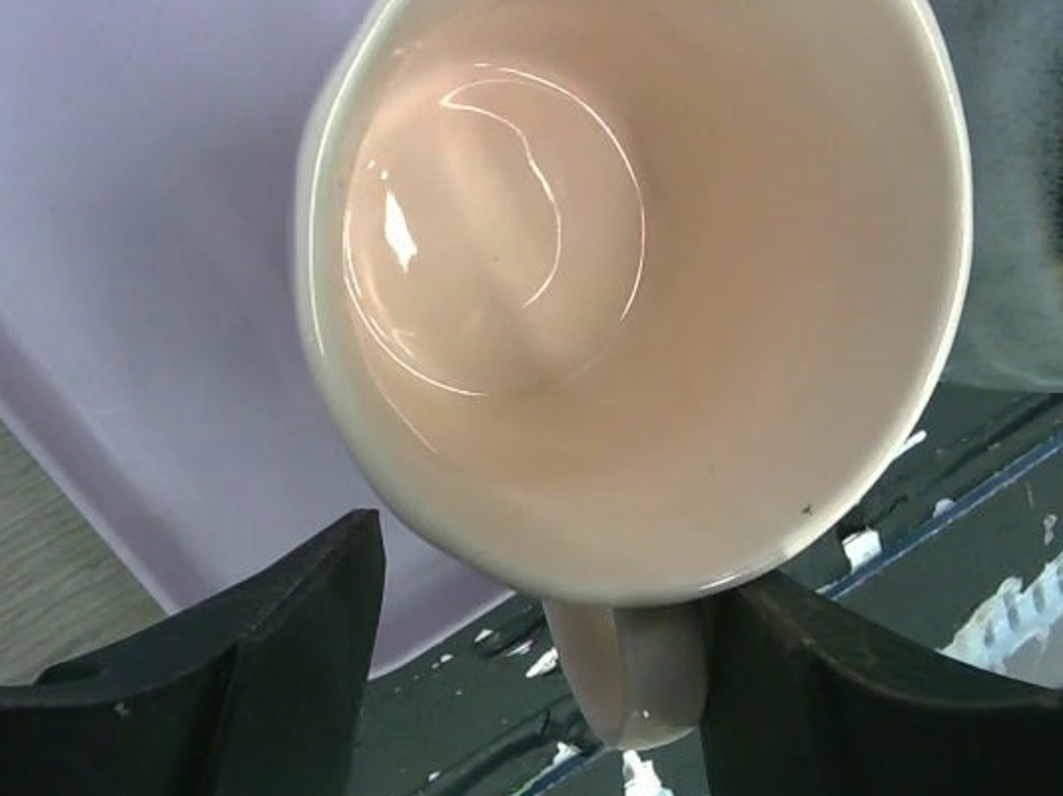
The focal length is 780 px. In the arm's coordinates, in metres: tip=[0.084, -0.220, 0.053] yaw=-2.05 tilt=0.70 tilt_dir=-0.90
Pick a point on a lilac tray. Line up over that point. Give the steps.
Lilac tray: at (102, 114)
Spot straight below the gripper: (527, 531)
Offset right in the image: about -0.071 m
Offset up in the image: about 0.074 m
Image right, in the arm's axes = (cos(yaw), sin(yaw)) = (cos(-2.05), sin(-2.05)) = (-0.461, -0.887)
Image up, in the arm's axes = (-sin(yaw), cos(yaw)) = (0.887, -0.461)
Move = offset right * image right + offset up * image up = -0.071 * (-0.461, -0.887) + 0.074 * (0.887, -0.461) = (0.098, 0.029) m
Goal = tip + move = (0.084, -0.220) + (0.098, 0.029) = (0.182, -0.191) m
Length of the move = sqrt(0.098^2 + 0.029^2) = 0.102 m
Lined up before moving (within 0.02 m)? 0.102 >= 0.02, so no
